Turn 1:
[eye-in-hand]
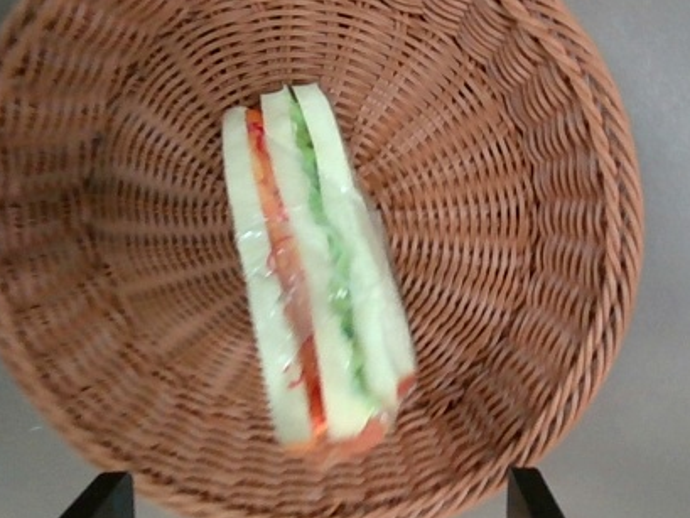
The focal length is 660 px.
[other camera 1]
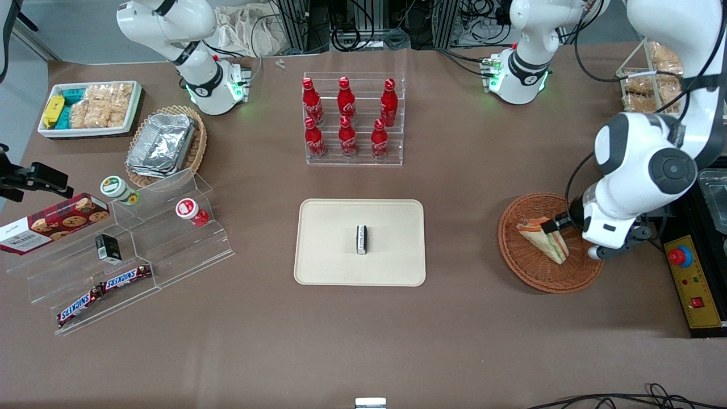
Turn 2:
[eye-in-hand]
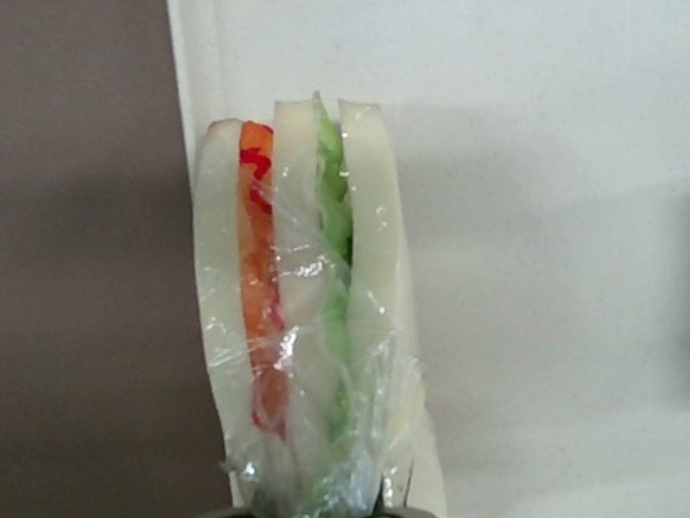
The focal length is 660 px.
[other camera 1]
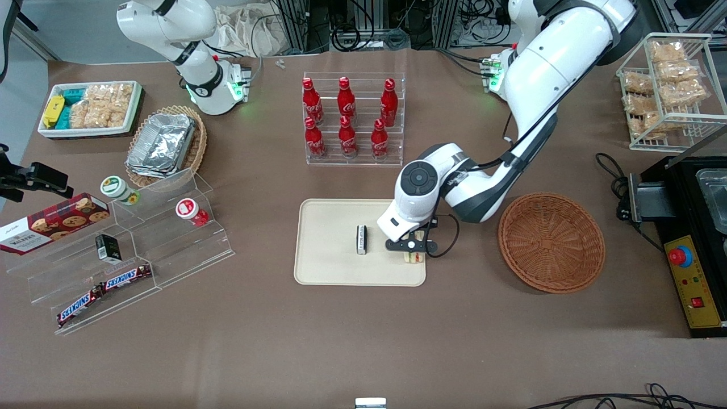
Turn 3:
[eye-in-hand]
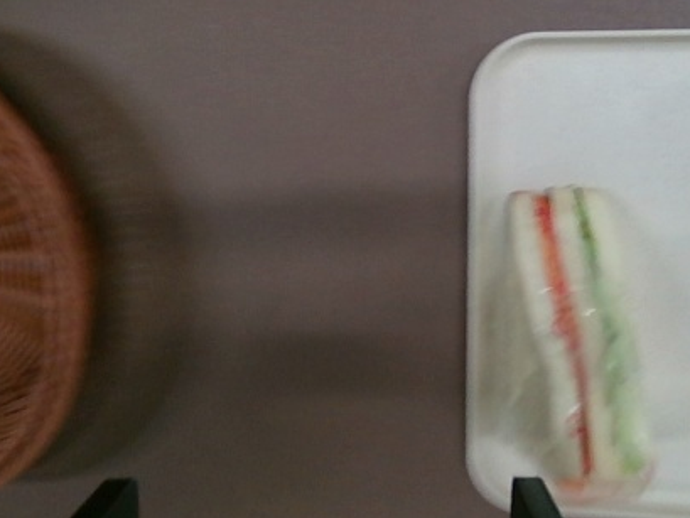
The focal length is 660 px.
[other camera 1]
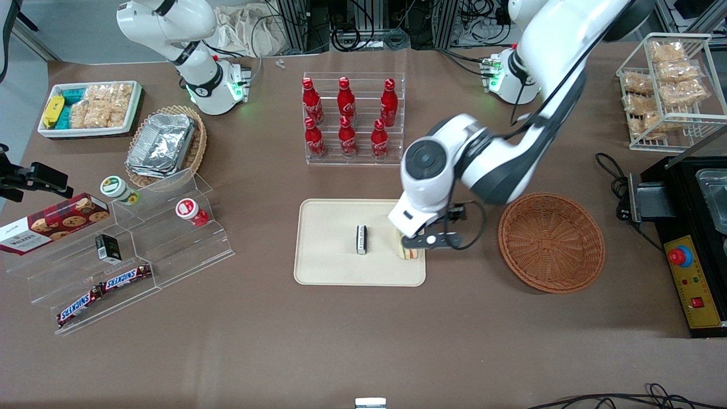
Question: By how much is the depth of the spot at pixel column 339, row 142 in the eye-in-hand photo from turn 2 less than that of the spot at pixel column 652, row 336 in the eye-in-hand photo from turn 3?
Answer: 19.6 centimeters

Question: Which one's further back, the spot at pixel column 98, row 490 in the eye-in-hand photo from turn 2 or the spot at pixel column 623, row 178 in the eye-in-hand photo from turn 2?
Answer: The spot at pixel column 98, row 490 in the eye-in-hand photo from turn 2

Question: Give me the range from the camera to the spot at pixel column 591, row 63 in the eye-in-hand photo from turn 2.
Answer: 20.0 centimeters

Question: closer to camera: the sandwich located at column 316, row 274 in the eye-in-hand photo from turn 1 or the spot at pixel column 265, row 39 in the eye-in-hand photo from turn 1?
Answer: The sandwich located at column 316, row 274 in the eye-in-hand photo from turn 1

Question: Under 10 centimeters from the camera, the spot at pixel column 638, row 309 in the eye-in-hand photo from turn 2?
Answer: No

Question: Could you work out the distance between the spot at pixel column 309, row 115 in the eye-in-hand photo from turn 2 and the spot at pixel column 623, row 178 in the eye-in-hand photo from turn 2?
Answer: 11.9 centimeters

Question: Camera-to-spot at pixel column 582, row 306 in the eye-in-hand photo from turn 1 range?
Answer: 27.9 centimeters

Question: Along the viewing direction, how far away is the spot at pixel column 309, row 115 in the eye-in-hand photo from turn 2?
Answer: 14.2 centimeters

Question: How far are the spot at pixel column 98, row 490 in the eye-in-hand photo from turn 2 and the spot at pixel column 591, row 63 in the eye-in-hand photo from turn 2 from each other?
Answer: 23.2 centimeters

